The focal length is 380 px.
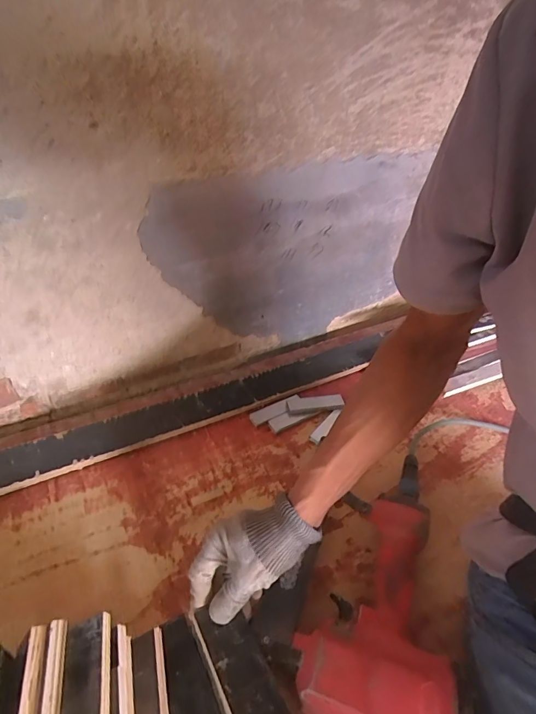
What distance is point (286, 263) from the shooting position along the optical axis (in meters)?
0.745

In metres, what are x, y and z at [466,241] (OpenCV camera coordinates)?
(0.132, -0.077, 0.255)

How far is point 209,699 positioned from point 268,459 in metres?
0.301

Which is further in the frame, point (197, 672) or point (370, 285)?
point (370, 285)

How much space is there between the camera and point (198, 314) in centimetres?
70.5

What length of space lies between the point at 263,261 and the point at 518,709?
653 millimetres

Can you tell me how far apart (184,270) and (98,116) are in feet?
0.897

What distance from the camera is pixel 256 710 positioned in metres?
0.338

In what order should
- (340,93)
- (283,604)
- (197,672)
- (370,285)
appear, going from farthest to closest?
(370,285) > (340,93) > (283,604) > (197,672)

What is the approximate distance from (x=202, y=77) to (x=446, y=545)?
26.23 inches

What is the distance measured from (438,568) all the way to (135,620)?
37.8 centimetres

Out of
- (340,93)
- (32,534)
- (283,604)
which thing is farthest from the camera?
(340,93)

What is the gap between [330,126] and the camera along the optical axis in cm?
68.4

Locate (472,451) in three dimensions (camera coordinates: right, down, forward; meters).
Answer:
(0.352, 0.163, 0.660)

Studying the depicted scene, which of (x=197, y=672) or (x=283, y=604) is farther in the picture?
(x=283, y=604)

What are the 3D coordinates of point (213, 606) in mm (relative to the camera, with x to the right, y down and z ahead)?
(-56, 255, 391)

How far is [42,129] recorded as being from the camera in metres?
0.379

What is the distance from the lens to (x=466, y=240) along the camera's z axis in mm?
254

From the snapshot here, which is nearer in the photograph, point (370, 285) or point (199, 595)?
point (199, 595)

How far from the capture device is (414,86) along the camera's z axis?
74.1 cm

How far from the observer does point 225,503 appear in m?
0.555

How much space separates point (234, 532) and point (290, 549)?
0.058 meters

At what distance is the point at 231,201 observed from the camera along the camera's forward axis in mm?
622
